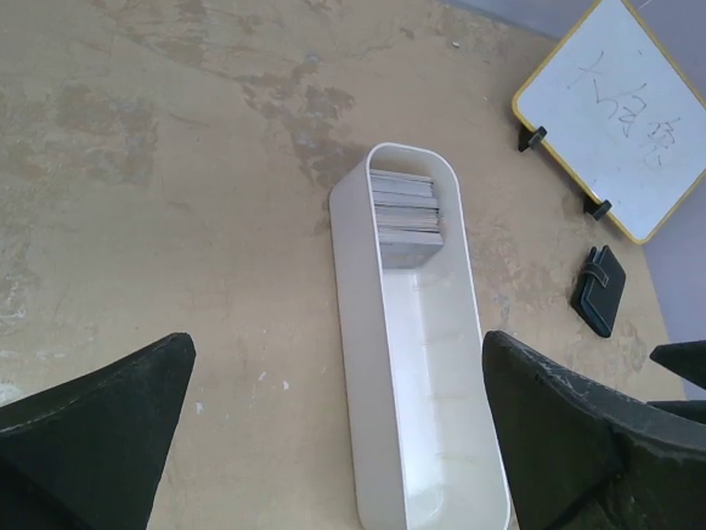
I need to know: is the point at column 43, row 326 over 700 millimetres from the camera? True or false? false
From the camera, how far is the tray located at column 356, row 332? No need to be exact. 402 millimetres
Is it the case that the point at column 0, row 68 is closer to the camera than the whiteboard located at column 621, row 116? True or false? true
